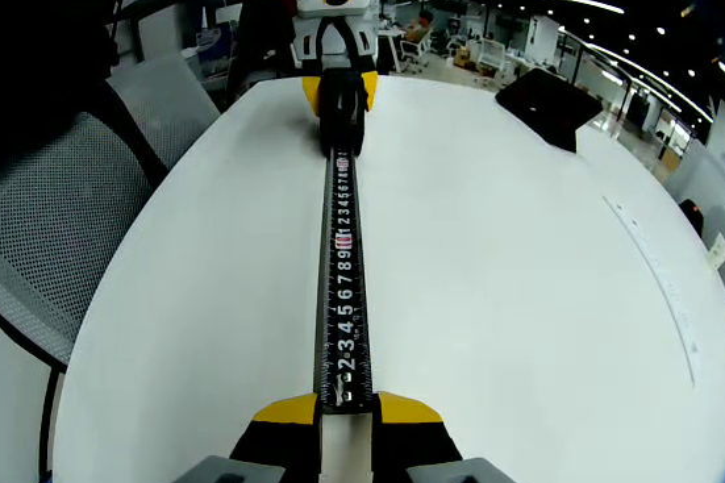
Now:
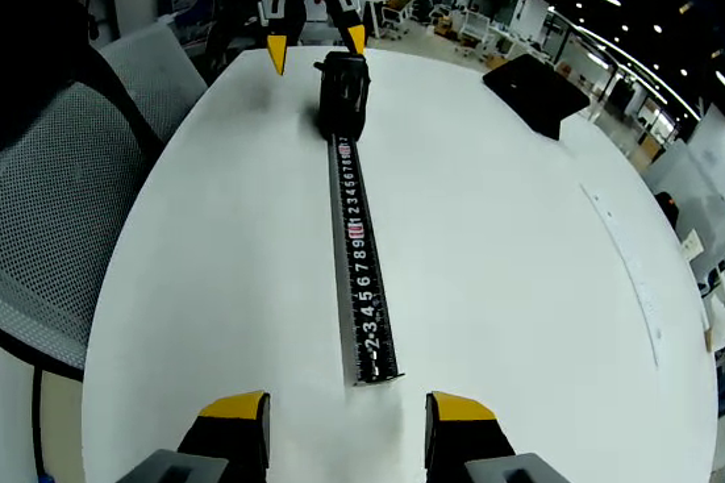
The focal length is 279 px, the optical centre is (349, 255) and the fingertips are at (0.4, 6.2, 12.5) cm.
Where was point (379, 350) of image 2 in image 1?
[354, 372]
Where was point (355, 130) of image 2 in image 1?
[355, 145]
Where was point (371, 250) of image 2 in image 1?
[357, 262]
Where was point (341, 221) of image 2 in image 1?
[328, 231]
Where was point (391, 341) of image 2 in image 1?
[369, 362]
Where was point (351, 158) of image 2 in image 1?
[348, 171]
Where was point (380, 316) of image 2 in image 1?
[360, 333]
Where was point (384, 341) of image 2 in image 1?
[361, 362]
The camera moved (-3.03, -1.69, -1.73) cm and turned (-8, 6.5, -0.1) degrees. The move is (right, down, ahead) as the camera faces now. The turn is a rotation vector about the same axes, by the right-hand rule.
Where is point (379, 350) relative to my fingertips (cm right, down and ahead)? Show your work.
Match in image 1: (354, 372)
Lens distortion: small
Without the rotation = (354, 372) rotated by (8, -6.5, 0.1) degrees = (323, 329)
Shift in x = 323 - 379 = -56 px
Pixels from centre = 323 - 349 = -26 px
Depth = (focal length * move right - pixels from centre * move ahead) / shift = (279 * (-3.03) - (-26) * (-1.73)) / (-56) = (-845.37 - 44.98) / (-56) = -890.35 / (-56) = 15.9 cm
Right of the camera: about 1.8 cm
Down from the camera: about 5.7 cm
Offset = (right, down, depth) - fingertips = (1.8, 5.7, 15.9) - (0.4, 6.2, 12.5) = (1.4, -0.5, 3.4) cm
Would the fingertips close on that exact spot? no
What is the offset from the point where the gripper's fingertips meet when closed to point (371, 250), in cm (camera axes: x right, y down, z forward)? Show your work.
Match in image 1: (357, 262)
Lens distortion: small
Without the rotation = (357, 262) rotated by (8, -6.5, 0.1) degrees = (325, 223)
Shift in x = 325 - 371 = -46 px
Pixels from centre = 325 - 349 = -24 px
Depth = (focal length * move right - pixels from centre * move ahead) / shift = (279 * (-3.03) - (-24) * (-1.73)) / (-46) = (-845.37 - 41.52) / (-46) = -886.89 / (-46) = 19.3 cm
Right of the camera = (x - centre x) * depth / focal length = (371 - 349) * 19.3 / 279 = 1.5 cm
Down from the camera = (y - centre y) * depth / focal length = (250 - 255) * 19.3 / 279 = -0.3 cm
Offset = (right, down, depth) - fingertips = (1.5, -0.3, 19.3) - (0.4, 6.2, 12.5) = (1.1, -6.5, 6.8) cm
Would the fingertips close on that exact spot? no
